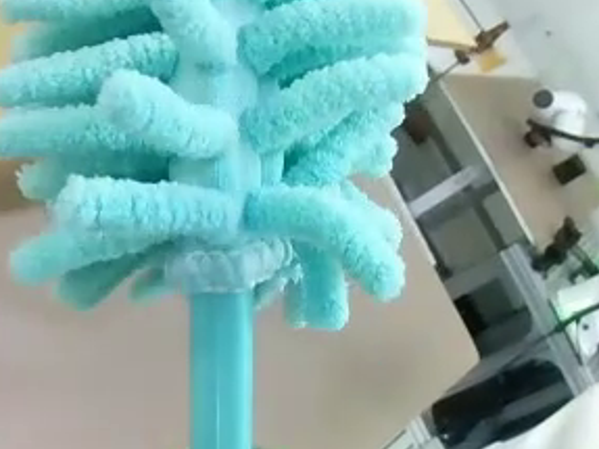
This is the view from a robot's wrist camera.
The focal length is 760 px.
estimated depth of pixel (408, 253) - 1.332 meters
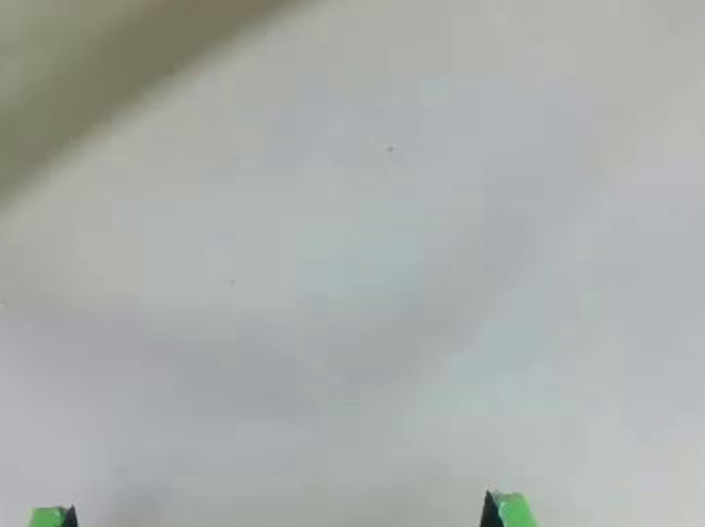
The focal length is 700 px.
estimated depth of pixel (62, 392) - 0.232 meters
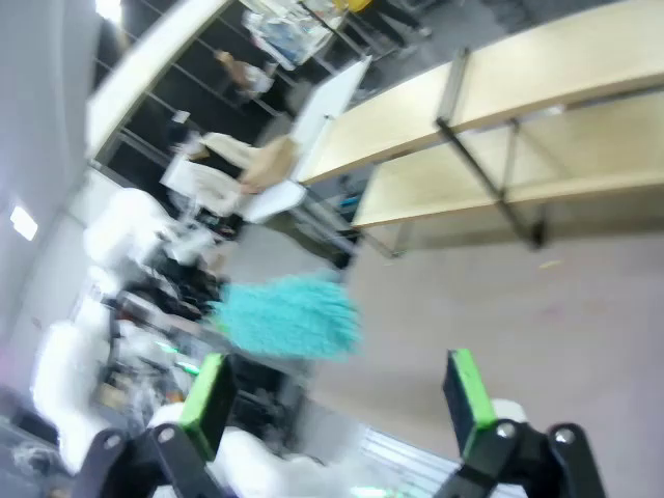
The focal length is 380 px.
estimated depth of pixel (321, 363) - 1.015 meters
